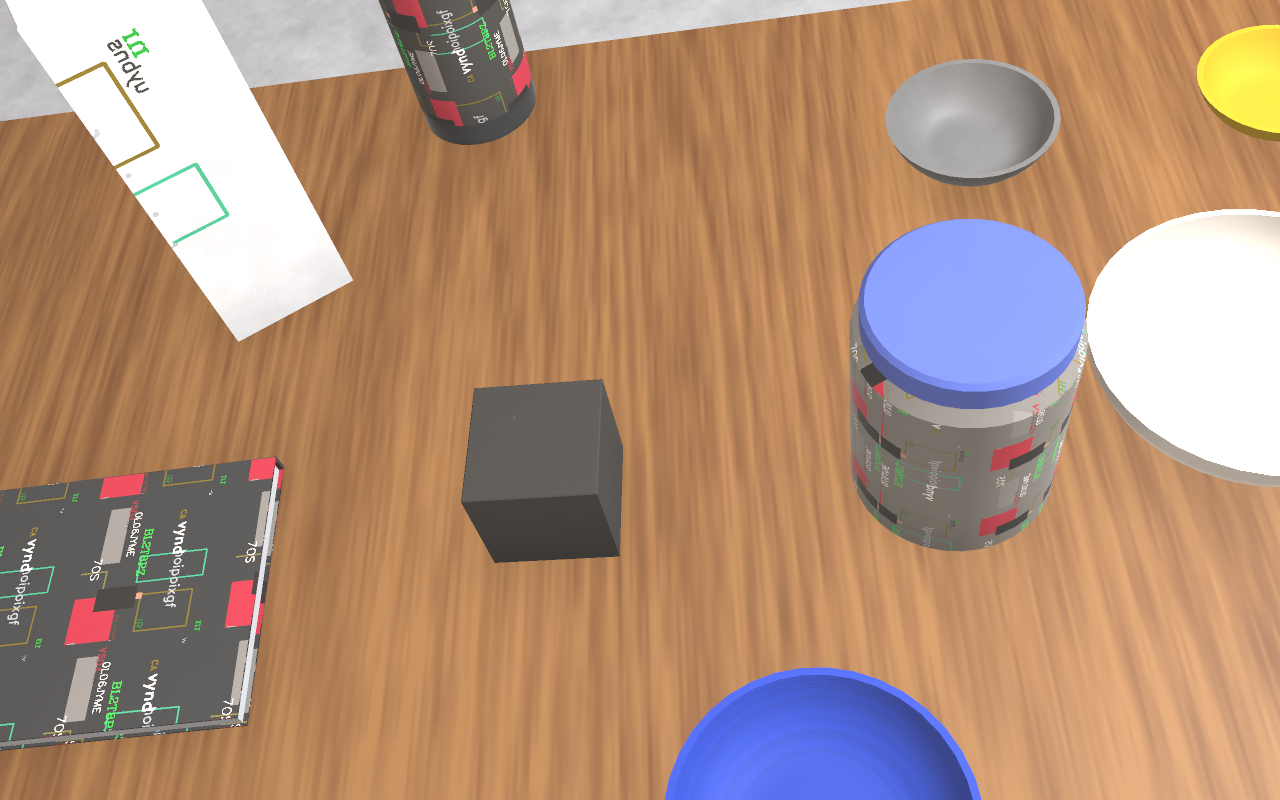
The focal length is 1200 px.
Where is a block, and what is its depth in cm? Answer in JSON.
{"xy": [544, 471], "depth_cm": 49.7}
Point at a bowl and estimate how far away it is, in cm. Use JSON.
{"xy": [972, 121], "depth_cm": 64.4}
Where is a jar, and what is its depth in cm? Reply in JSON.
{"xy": [963, 381], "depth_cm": 41.4}
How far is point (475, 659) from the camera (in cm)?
51.7
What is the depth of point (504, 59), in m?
0.664
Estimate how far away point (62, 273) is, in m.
0.690
